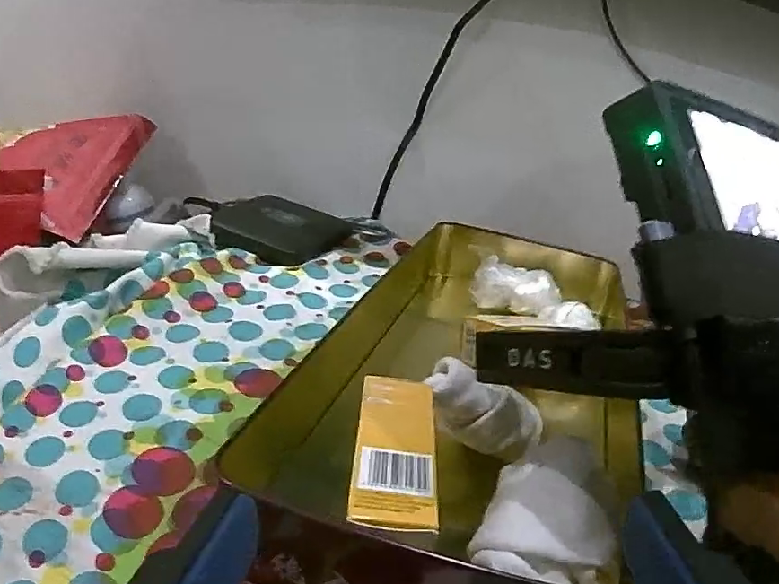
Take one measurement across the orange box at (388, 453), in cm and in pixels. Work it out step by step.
Physical span ≈ 3.0 cm
Endpoints: (354, 449), (436, 459)
Span in pixels = √((436 − 354)² + (459 − 449)²) = 83 px
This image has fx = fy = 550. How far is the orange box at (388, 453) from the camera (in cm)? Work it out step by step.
Distance from the camera = focal length × physical span / span in pixels = 550 × 3.0 / 83 = 19.9 cm
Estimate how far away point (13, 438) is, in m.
0.230
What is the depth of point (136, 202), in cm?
52.8
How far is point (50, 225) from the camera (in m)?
0.401
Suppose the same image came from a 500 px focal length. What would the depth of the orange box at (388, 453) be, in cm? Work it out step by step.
Distance from the camera = focal length × physical span / span in pixels = 500 × 3.0 / 83 = 18.1 cm
